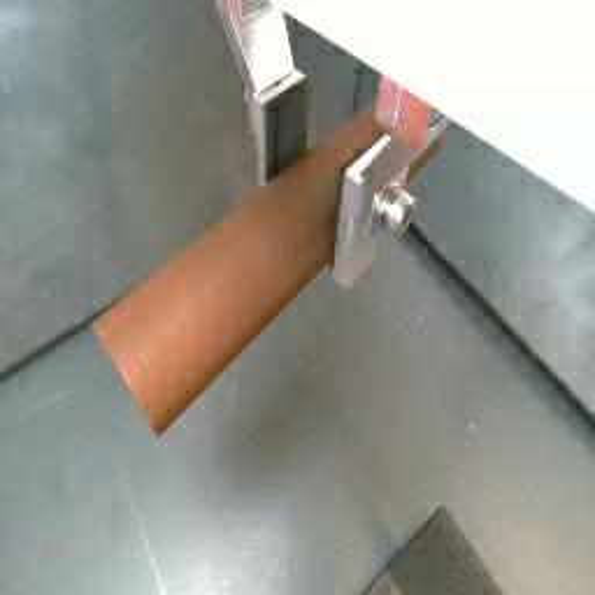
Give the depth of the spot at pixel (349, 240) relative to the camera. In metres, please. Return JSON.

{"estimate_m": 0.124}

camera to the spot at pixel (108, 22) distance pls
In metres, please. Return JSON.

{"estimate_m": 0.240}

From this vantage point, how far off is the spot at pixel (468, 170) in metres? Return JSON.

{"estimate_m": 0.275}

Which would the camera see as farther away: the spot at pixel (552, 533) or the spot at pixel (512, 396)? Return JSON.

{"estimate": "spot at pixel (512, 396)"}

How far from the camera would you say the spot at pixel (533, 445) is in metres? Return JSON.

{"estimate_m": 0.227}

